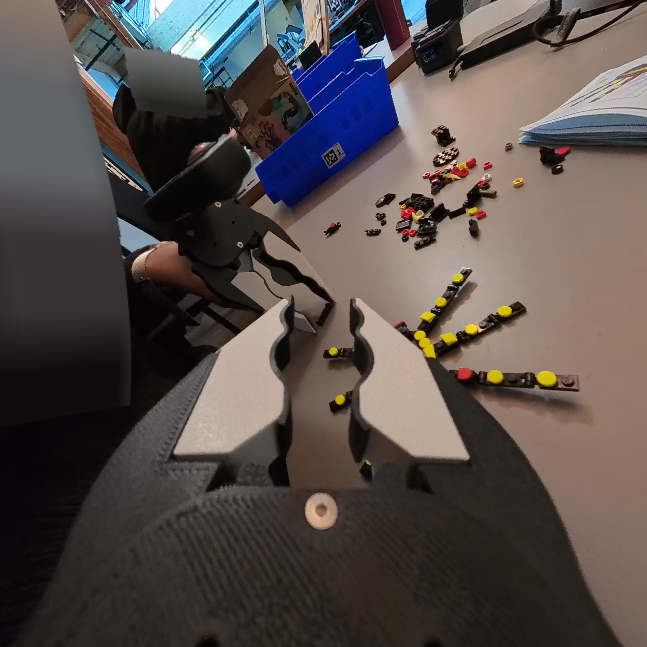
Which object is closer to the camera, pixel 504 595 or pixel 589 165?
pixel 504 595

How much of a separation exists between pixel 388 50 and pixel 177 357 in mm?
1101

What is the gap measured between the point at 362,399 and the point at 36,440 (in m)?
0.218

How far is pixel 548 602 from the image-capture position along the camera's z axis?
0.040 metres

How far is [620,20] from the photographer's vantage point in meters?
0.315

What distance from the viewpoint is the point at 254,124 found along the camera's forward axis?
554 mm

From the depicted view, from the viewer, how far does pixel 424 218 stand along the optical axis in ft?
0.978

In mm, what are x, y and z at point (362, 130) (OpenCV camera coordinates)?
(73, -360, 506)

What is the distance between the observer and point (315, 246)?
1.385 ft

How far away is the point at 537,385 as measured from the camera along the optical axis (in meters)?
0.158

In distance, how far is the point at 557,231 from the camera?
207 mm

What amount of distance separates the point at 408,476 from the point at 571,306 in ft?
0.592

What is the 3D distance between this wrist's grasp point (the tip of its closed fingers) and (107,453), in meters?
0.194

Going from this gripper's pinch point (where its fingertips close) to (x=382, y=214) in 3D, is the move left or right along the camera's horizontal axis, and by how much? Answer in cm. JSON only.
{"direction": "right", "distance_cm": 7.8}

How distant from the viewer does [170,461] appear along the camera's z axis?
0.062 meters

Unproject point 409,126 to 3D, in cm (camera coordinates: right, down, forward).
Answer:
(15.3, -35.0, 48.2)

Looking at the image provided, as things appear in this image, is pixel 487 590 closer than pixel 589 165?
Yes

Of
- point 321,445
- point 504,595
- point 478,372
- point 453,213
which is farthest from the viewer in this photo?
point 453,213

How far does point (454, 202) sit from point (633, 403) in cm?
23.7

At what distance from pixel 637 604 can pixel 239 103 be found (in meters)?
0.786

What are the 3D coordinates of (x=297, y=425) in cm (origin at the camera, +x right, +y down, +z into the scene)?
(-2.3, 9.1, 24.1)

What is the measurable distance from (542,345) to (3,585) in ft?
1.026

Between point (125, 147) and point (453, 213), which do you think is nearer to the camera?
point (453, 213)

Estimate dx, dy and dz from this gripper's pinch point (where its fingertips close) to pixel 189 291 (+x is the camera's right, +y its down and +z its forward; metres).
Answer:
(-0.143, -0.020, 0.137)

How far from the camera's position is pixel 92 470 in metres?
0.182

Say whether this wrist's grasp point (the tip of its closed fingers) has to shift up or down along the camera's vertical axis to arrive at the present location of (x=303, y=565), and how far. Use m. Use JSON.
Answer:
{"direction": "down", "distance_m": 0.053}

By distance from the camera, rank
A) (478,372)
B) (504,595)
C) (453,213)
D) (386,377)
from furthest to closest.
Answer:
(453,213)
(478,372)
(386,377)
(504,595)
